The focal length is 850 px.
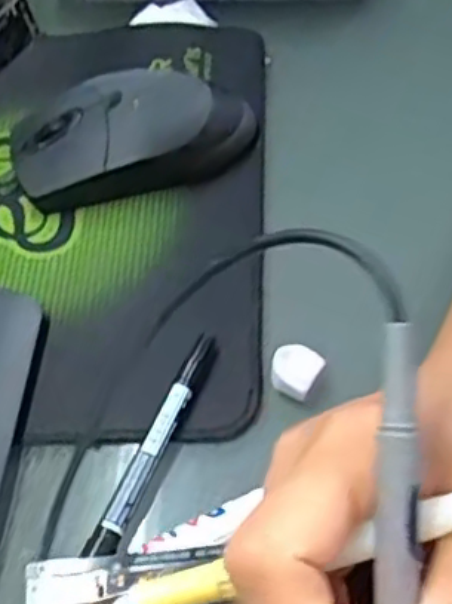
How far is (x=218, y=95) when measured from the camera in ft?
1.391

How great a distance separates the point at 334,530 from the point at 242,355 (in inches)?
7.02

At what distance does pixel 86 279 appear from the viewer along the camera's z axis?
0.396 metres

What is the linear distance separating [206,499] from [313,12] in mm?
306

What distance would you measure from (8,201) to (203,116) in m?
0.101

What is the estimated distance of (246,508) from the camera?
0.290m

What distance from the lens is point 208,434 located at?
1.096ft

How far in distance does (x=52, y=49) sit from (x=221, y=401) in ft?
0.833

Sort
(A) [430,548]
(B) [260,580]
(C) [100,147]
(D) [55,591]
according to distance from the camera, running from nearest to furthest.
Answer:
1. (B) [260,580]
2. (A) [430,548]
3. (D) [55,591]
4. (C) [100,147]

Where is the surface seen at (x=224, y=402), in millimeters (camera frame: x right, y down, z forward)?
(-1, 41, 343)

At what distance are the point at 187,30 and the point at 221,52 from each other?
0.112ft

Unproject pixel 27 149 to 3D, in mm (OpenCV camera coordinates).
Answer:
(-91, -69, 412)

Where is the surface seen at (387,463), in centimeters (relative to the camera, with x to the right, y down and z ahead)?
(3.6, 3.6, 18.6)

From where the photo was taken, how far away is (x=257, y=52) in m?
0.476

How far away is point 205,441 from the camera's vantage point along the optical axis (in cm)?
33.2

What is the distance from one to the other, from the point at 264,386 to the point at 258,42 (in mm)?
222

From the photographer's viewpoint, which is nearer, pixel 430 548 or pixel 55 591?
pixel 430 548

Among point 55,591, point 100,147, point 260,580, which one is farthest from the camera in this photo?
point 100,147

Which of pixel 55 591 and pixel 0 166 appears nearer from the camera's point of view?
pixel 55 591

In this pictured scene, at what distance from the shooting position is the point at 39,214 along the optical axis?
409mm

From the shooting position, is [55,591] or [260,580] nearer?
[260,580]

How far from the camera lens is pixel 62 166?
399 millimetres

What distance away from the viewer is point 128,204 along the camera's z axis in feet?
1.351
